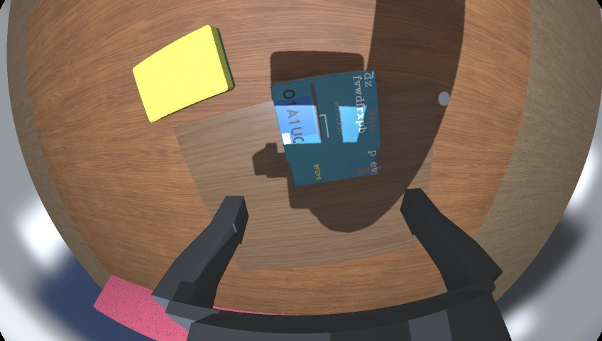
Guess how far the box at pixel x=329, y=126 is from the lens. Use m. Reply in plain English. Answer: The camera is 0.189 m from the box at pixel x=329, y=126.
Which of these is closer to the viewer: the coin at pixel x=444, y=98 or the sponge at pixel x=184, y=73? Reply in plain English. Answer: The sponge, it seems.
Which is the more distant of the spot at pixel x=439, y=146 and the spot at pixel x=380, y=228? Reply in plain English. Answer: It would be the spot at pixel x=380, y=228.
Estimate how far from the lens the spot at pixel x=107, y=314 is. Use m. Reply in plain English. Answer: The camera is 0.355 m from the spot at pixel x=107, y=314.
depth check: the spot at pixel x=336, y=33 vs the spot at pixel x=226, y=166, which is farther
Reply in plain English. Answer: It's the spot at pixel x=226, y=166.
